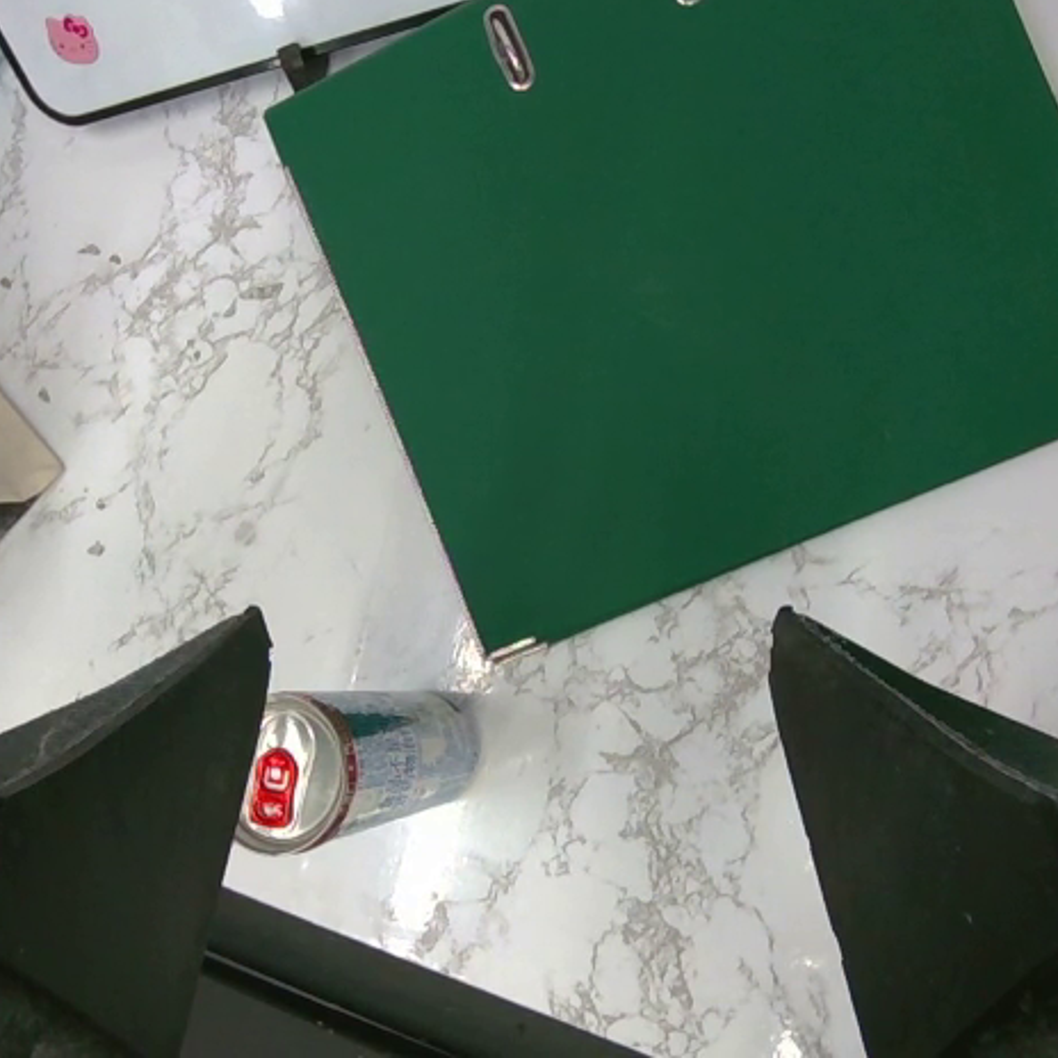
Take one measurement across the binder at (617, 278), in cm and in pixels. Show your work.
True size ≈ 31.0 cm
Opposite edges: (378, 378), (1051, 97)
Size in pixels = sqrt((1051 - 378)^2 + (378 - 97)^2) = 729 px
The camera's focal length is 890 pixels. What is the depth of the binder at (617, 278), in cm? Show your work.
Depth = focal length * true size / size in pixels = 890 * 31.0 / 729 = 37.8 cm
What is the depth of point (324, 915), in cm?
41.2
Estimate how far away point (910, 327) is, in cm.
37.4
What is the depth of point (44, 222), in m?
0.543
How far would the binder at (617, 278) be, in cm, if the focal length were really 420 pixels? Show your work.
Depth = focal length * true size / size in pixels = 420 * 31.0 / 729 = 17.9 cm
